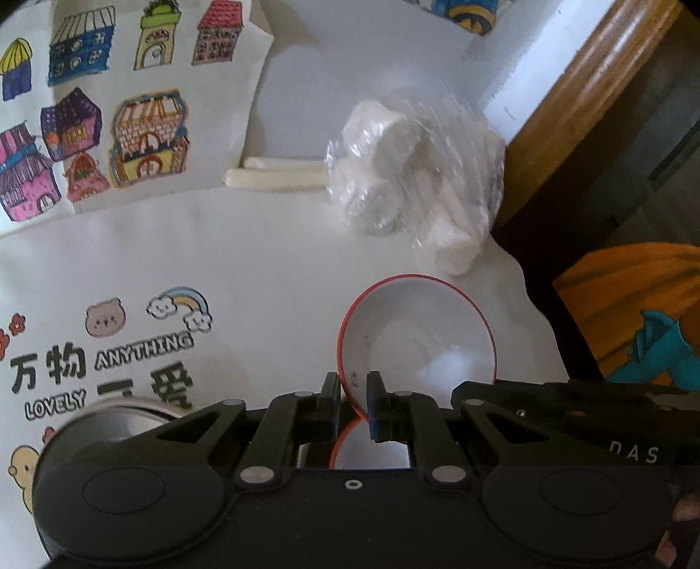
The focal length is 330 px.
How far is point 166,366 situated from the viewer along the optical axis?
0.736 feet

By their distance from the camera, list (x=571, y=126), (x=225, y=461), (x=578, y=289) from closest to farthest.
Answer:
(x=225, y=461), (x=571, y=126), (x=578, y=289)

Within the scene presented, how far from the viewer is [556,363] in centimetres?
37.8

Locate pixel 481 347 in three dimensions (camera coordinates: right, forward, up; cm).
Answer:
(7.3, 17.5, -2.5)

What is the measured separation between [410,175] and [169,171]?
0.814ft

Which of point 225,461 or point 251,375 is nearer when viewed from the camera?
point 225,461

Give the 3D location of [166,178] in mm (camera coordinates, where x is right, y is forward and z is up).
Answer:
(-196, 284, 130)

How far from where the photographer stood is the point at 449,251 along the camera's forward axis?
1.103ft

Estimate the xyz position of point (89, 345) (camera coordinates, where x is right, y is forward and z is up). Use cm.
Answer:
(-21.7, 20.2, -3.5)

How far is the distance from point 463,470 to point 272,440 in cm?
4.7

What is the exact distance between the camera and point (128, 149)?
0.232 m

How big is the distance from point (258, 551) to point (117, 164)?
1.116ft

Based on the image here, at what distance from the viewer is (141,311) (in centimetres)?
23.5

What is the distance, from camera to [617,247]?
1.563 ft

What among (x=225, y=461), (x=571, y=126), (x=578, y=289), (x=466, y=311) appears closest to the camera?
(x=225, y=461)

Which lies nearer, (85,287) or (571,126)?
(85,287)

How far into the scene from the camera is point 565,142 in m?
0.323

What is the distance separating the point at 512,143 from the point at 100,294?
0.529m

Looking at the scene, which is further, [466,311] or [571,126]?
[571,126]

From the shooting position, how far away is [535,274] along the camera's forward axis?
23.73 inches

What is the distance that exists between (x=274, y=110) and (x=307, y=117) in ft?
0.134

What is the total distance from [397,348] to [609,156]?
46.4cm

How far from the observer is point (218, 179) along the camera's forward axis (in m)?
0.317
